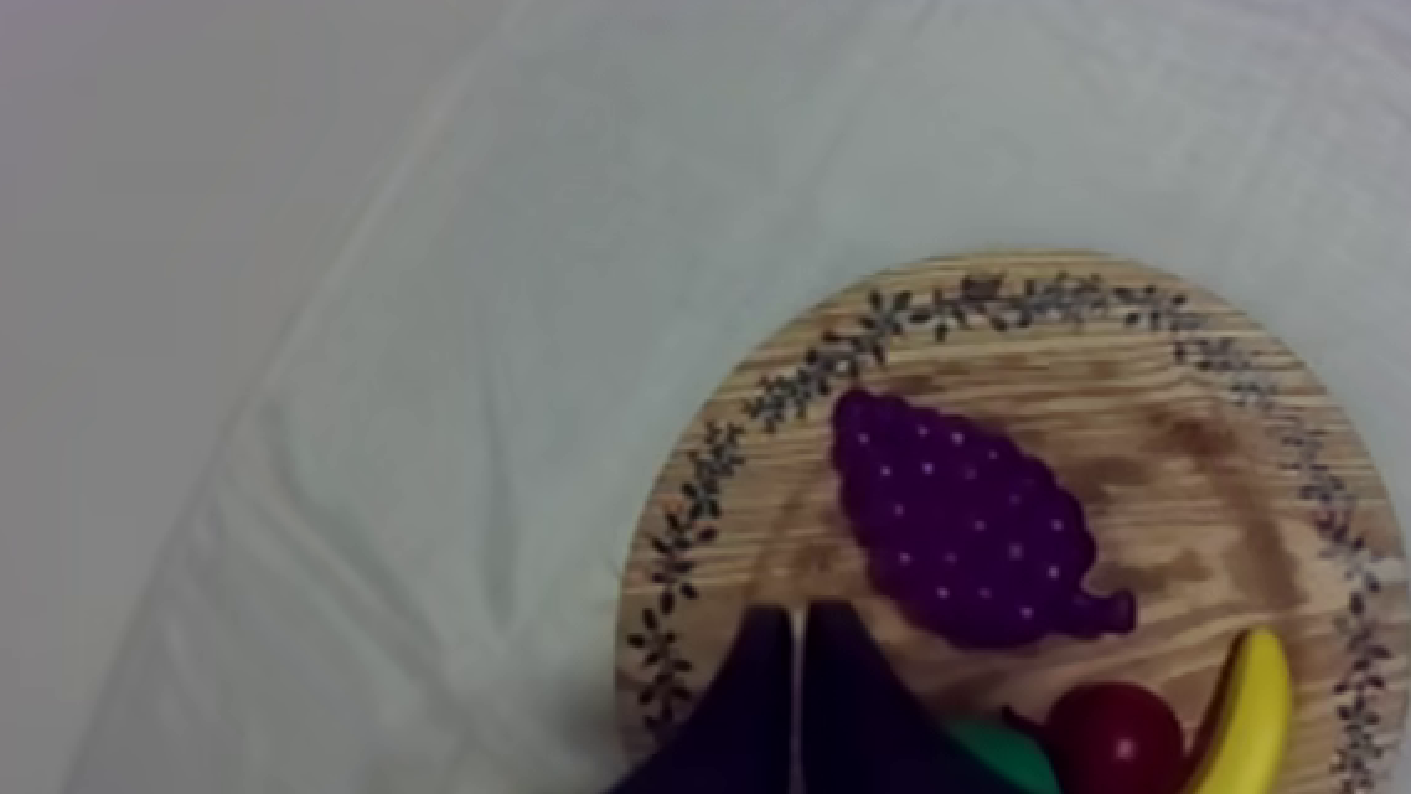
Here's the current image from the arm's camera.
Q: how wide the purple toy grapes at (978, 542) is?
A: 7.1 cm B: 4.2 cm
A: A
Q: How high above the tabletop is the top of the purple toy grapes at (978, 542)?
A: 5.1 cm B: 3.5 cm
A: A
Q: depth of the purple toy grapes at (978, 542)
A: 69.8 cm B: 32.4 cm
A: B
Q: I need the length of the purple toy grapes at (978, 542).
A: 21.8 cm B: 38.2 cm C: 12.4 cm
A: C
